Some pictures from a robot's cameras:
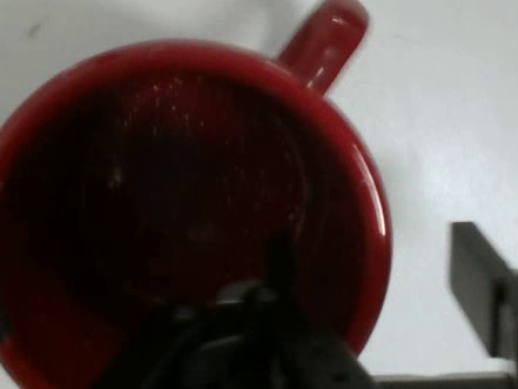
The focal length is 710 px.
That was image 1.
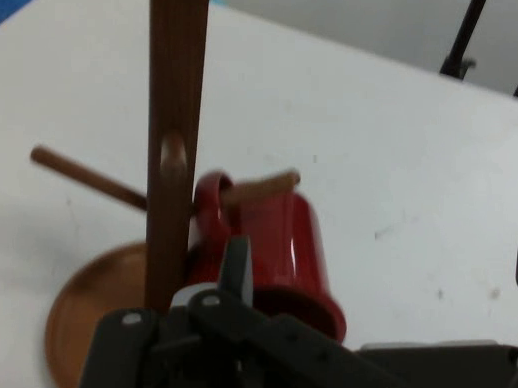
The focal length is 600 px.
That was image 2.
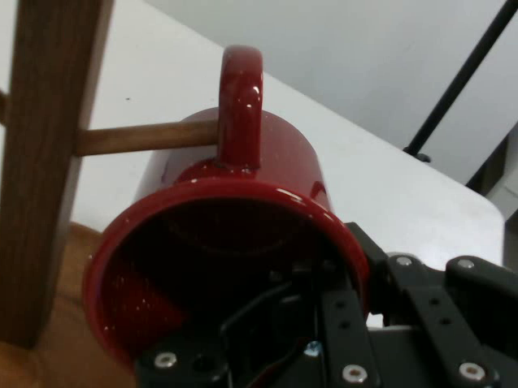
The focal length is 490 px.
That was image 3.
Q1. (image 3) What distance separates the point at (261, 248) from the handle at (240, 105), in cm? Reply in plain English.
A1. Straight line: 10.5 cm.

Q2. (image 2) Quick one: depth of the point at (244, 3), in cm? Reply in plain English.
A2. I'd say 110.1 cm.

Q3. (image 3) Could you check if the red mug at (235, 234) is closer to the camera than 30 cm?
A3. Yes.

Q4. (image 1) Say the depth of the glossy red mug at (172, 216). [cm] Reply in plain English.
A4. 25.0 cm, roughly.

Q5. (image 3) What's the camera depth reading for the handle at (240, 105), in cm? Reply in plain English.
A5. Roughly 13.7 cm.

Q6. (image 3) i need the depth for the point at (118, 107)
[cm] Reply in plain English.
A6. It's about 43.5 cm away.

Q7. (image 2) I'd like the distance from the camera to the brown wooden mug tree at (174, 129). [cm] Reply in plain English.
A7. I'd estimate 27.2 cm.

